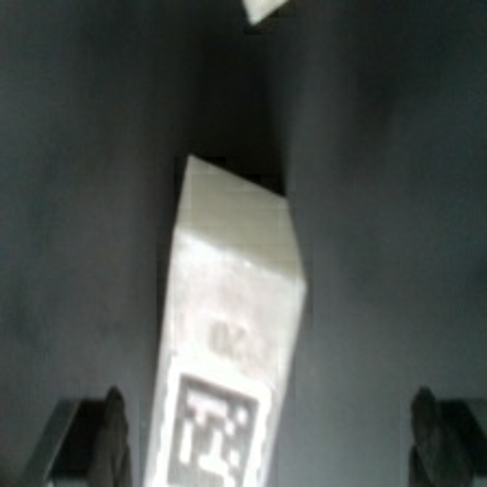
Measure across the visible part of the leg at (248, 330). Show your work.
True span ≈ 3.0 cm
Endpoints: (164, 320), (296, 336)
Span in pixels = √((296 − 164)² + (336 − 320)²) = 133 px
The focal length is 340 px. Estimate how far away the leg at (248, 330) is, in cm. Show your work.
Depth = focal length × true span / span in pixels = 340 × 3.0 / 133 = 7.7 cm
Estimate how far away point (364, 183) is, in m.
0.104
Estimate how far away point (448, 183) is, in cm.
10.5
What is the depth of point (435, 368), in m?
0.120
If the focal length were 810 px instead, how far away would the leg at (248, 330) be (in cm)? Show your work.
Depth = focal length × true span / span in pixels = 810 × 3.0 / 133 = 18.3 cm
